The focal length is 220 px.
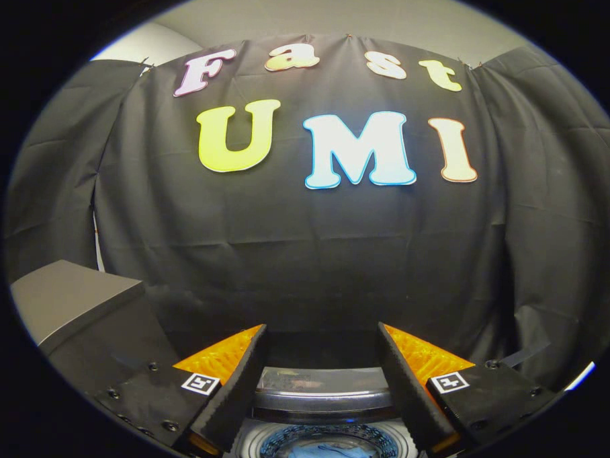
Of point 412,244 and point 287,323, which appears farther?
point 287,323

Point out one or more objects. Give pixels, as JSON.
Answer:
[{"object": "small white top-loading washing machine", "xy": [327, 422]}]

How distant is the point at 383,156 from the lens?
0.626m

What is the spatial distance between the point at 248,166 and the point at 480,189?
0.823m

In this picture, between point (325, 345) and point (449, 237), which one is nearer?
point (449, 237)

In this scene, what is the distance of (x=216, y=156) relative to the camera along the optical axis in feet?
2.284

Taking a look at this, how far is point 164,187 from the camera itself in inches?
26.46

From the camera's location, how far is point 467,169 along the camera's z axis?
592 mm

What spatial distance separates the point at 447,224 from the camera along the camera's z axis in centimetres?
61.9

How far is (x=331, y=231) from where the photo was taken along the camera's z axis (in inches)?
26.48

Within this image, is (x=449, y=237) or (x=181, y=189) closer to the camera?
(x=449, y=237)

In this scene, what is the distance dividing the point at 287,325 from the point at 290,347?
116mm

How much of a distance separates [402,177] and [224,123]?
26.09 inches

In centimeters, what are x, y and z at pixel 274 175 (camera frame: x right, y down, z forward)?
(-10.1, -19.7, 69.1)

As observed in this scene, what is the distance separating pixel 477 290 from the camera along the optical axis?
2.056 ft

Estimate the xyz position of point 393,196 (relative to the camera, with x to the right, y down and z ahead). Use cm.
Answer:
(27.0, -12.1, 63.5)

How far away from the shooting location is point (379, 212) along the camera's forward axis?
64.5 centimetres

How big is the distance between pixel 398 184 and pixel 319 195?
0.826 feet
